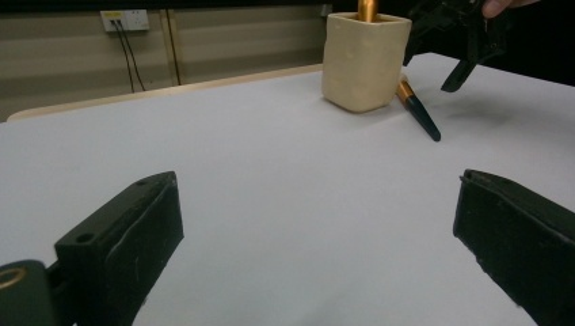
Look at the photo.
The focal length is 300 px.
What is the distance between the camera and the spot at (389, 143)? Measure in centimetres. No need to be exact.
32 cm
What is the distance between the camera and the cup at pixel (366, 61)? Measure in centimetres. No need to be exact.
34 cm
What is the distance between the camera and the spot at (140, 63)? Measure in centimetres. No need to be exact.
133 cm
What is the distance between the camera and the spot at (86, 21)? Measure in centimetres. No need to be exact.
115 cm
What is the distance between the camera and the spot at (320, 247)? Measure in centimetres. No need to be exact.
20 cm
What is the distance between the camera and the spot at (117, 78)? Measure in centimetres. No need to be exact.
130 cm
